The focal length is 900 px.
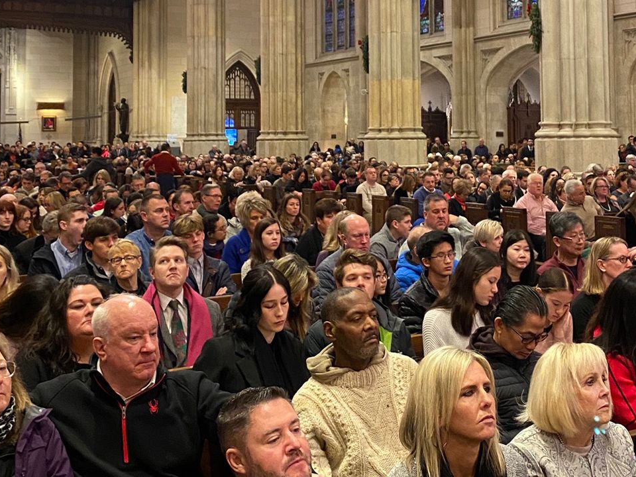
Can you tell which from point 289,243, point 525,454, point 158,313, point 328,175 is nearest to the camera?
point 525,454

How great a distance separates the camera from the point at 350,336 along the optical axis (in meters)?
3.71

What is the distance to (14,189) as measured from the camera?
14896mm

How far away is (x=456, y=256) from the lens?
8.77m

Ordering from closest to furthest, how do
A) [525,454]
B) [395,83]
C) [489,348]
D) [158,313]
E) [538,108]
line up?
1. [525,454]
2. [489,348]
3. [158,313]
4. [395,83]
5. [538,108]

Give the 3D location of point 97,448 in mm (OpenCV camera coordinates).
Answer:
(-801, 765, 3287)

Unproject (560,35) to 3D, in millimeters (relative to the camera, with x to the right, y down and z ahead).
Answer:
(4946, -4136, 18163)

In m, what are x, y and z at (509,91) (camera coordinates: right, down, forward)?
(6.03, -4.64, 28.09)

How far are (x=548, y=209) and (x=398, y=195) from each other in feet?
9.25

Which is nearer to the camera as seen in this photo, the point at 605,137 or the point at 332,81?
the point at 605,137

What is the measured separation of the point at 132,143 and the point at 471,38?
14217 mm

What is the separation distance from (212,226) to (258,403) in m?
5.74

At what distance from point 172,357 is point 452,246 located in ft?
6.36

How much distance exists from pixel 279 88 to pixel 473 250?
850 inches

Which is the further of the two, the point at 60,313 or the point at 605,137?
the point at 605,137

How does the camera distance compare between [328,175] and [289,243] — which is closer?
[289,243]

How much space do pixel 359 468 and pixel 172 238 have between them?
2.24 m

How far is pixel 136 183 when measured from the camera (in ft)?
44.4

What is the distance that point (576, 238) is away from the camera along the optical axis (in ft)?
21.5

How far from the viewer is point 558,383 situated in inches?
127

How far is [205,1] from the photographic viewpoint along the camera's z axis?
29.2 metres

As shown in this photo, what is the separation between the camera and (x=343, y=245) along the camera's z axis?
277 inches

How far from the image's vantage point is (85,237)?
6576 mm
